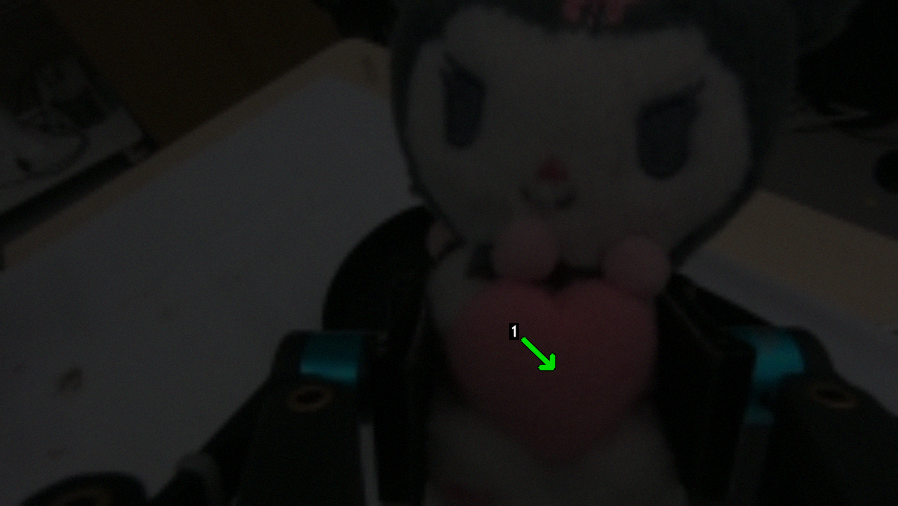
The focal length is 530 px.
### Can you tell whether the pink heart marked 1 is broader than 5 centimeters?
No.

